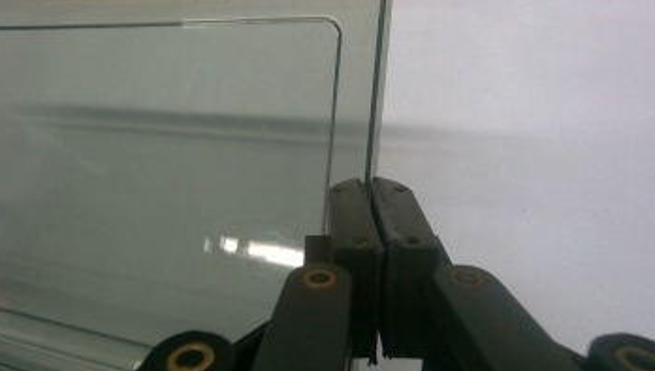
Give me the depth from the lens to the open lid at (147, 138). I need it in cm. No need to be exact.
About 20 cm.

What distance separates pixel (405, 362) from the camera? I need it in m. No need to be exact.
About 0.14 m.

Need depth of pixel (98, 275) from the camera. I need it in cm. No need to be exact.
About 19 cm.

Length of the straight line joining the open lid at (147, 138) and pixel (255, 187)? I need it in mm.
About 65 mm.

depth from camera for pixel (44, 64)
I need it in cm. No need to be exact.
About 23 cm.

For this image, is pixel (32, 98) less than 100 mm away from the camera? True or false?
False.

